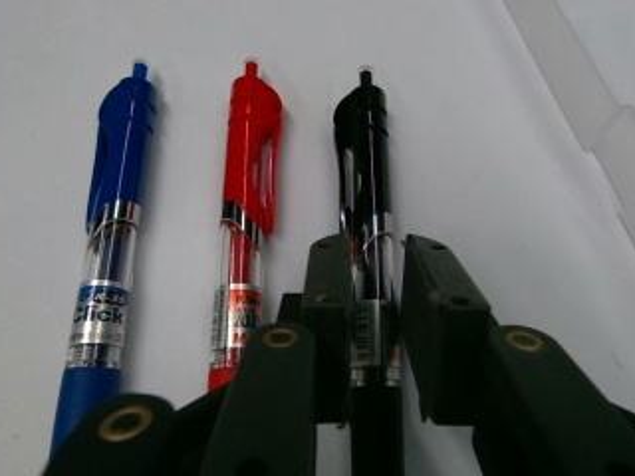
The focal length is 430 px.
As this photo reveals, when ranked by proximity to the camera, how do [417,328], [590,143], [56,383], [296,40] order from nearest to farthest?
[417,328] < [56,383] < [590,143] < [296,40]

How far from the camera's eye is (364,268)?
9.2 centimetres

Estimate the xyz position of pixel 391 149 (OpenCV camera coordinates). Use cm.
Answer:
(2.3, -2.7, 13.1)

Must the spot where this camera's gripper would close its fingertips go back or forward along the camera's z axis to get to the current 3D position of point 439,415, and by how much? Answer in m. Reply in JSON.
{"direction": "back", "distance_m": 0.038}

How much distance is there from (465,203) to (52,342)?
117mm

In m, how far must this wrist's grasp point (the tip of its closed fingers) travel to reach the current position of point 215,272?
0.041

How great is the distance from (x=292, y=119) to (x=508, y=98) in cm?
7.1

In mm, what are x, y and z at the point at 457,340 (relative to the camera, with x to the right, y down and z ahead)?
(23, 17, 69)

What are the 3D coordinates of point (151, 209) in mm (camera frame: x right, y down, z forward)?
(-48, -8, 126)

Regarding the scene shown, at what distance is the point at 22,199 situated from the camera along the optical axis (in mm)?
129

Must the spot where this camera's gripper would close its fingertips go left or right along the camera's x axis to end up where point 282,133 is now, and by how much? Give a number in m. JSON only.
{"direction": "left", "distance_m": 0.024}

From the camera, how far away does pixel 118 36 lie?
155 mm

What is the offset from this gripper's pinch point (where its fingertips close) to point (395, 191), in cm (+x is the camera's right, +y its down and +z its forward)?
(1.0, -2.0, 1.4)

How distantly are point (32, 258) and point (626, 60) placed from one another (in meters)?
0.197

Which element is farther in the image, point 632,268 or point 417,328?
point 632,268

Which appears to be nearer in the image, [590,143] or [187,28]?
[590,143]

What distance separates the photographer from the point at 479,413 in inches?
2.76

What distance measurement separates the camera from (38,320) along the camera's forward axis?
11.4cm

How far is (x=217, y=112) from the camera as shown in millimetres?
140

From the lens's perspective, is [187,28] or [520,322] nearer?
[520,322]

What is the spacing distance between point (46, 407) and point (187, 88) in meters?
0.101

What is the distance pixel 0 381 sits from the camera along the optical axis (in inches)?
4.27

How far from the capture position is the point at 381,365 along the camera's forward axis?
0.082 m

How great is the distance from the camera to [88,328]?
0.102m

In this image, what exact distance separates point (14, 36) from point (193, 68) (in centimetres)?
6.8

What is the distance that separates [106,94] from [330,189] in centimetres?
7.5

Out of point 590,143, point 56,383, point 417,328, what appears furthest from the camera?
point 590,143
